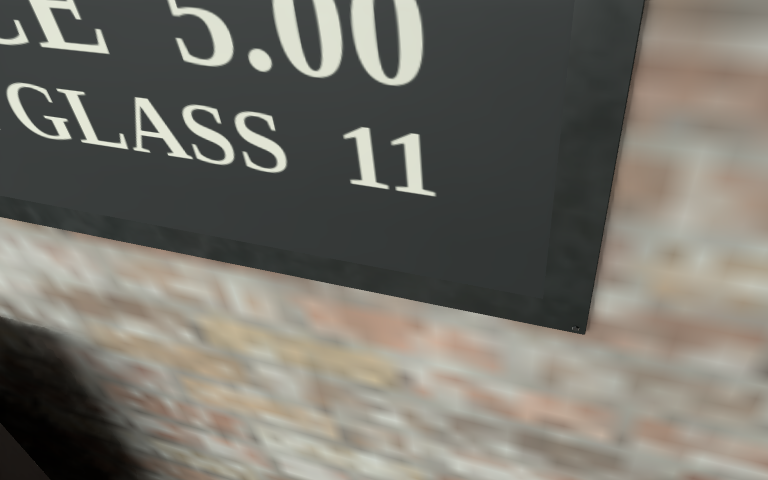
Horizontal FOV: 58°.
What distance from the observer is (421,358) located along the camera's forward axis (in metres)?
0.66

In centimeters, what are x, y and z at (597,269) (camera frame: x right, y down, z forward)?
(15.8, 2.2, 50.9)

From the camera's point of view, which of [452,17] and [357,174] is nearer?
[452,17]

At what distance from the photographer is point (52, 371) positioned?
1.00 metres

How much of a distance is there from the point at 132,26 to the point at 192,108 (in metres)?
0.07

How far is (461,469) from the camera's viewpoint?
0.79 metres

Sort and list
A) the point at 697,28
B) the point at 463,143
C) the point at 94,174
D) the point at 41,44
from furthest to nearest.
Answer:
the point at 94,174
the point at 41,44
the point at 463,143
the point at 697,28

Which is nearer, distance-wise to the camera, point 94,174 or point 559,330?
point 559,330

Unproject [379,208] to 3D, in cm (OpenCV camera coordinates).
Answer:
(-0.3, -2.4, 53.2)

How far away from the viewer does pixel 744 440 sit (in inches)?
23.11

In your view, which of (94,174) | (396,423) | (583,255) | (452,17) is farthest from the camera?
(396,423)

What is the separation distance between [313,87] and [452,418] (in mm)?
401

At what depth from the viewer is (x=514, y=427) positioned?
0.69m

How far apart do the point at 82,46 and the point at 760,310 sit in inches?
20.97

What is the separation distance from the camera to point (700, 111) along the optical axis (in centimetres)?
39.9

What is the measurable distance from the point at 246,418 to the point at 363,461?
6.36 inches

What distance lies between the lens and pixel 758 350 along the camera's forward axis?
0.51 metres

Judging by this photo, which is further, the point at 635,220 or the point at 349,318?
the point at 349,318

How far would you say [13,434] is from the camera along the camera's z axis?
1269 mm

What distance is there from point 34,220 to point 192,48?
0.34 meters

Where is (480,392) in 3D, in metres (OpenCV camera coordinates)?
(0.094, 0.149, 0.670)

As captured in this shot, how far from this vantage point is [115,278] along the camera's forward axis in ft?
2.47

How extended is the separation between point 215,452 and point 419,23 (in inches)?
30.80
